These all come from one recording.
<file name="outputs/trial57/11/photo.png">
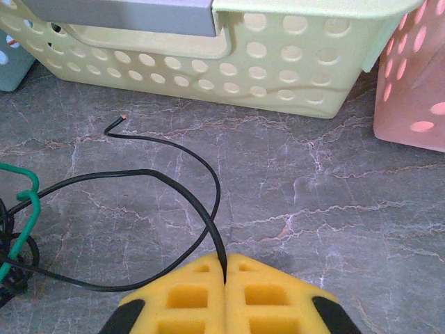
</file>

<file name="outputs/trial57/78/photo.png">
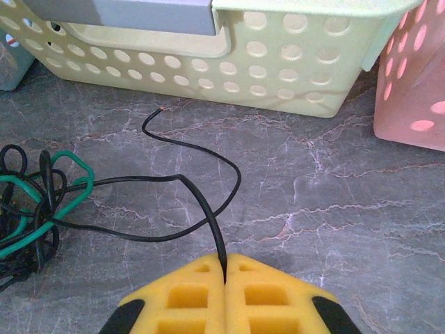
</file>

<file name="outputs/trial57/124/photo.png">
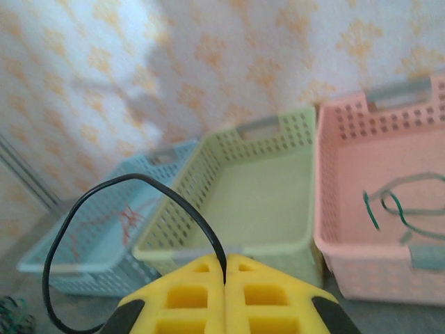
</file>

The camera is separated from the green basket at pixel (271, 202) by 41.3 cm.
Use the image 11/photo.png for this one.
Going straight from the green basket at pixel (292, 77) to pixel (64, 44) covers 12.0 cm.
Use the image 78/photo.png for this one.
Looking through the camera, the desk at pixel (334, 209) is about 13.9 cm away.
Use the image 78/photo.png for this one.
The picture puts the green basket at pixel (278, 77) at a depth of 12.7 cm.
